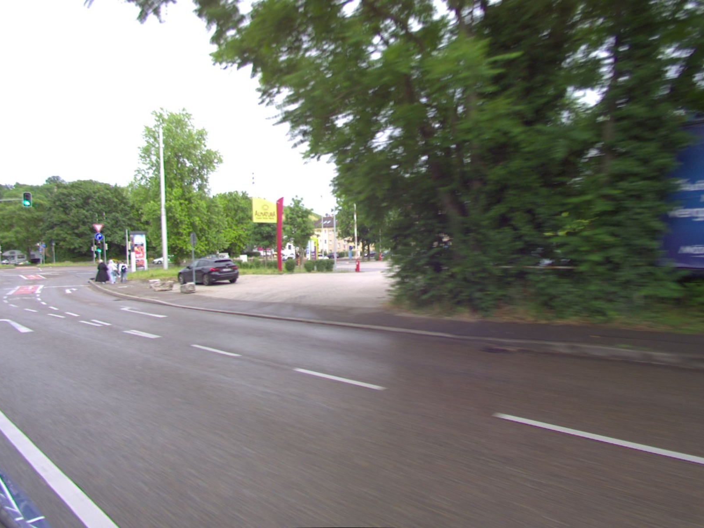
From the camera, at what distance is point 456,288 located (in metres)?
10.2

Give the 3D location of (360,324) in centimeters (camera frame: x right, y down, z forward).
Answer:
(18, 127, 961)

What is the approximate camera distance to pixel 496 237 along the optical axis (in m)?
8.90

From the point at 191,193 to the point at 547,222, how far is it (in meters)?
42.2

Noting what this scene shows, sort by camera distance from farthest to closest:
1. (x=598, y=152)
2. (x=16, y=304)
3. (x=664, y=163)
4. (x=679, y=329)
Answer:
(x=16, y=304) → (x=598, y=152) → (x=664, y=163) → (x=679, y=329)

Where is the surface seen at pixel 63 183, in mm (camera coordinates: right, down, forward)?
(-49929, -13516, 75510)

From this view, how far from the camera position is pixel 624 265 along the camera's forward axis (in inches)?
319

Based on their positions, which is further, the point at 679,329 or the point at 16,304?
the point at 16,304

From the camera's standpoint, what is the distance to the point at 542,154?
349 inches

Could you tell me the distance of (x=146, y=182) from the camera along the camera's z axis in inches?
1862

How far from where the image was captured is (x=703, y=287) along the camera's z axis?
8.53 metres

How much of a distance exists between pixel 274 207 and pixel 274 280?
9129mm

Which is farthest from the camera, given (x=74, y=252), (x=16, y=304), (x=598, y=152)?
(x=74, y=252)

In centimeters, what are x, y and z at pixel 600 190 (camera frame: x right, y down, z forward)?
(467, -134, 828)

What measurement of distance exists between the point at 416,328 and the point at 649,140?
529 cm

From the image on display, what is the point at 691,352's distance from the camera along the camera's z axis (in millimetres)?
5896

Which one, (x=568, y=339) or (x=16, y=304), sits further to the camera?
(x=16, y=304)

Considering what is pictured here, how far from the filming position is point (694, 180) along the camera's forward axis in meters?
7.92

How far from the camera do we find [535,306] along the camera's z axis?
883 centimetres

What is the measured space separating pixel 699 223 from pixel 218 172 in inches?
1826

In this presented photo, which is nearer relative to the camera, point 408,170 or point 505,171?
point 505,171

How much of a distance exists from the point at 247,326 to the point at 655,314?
8.11m

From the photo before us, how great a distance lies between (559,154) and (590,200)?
1.25 metres
